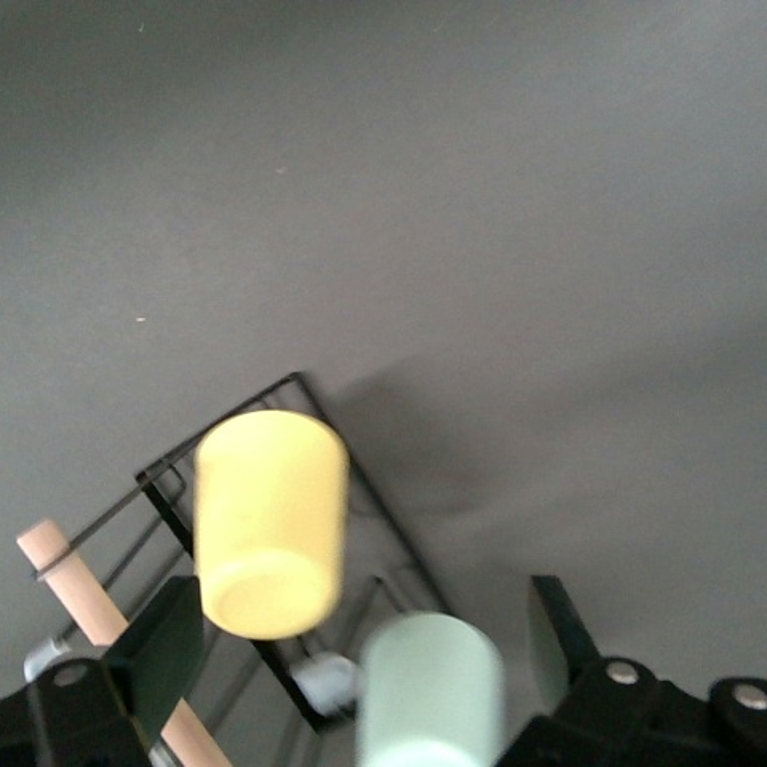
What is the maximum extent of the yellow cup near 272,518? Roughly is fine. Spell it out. ten centimetres
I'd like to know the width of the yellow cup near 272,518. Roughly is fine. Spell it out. seven centimetres
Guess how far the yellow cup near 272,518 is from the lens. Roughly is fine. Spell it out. twenty-five centimetres
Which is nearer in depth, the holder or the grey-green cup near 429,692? the grey-green cup
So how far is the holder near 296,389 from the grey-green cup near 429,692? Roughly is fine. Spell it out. nineteen centimetres
